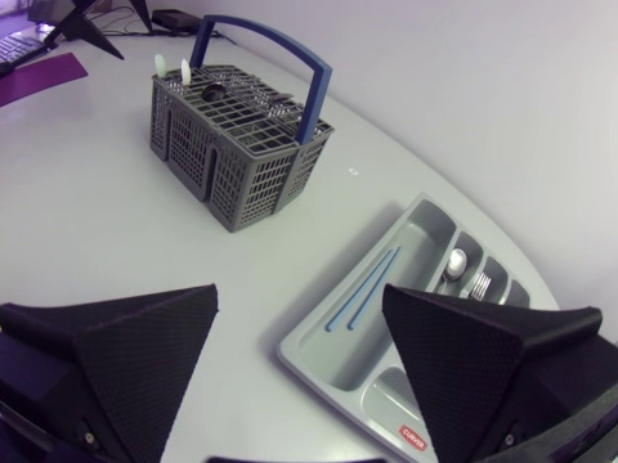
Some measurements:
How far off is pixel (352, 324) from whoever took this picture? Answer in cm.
31.7
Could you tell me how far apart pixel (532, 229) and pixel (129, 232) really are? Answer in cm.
84.2
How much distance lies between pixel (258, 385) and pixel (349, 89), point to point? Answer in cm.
74.7
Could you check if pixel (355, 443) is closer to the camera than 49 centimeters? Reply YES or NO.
YES
